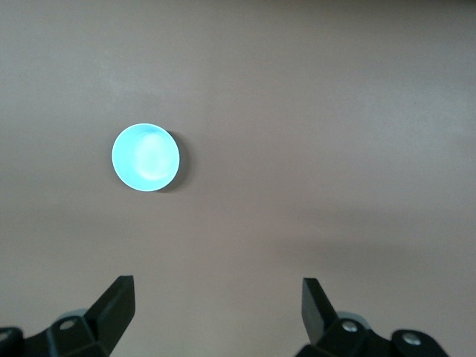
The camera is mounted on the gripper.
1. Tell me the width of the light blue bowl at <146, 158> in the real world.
Approx. 11.6 cm.
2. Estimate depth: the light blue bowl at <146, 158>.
Approx. 54.3 cm.
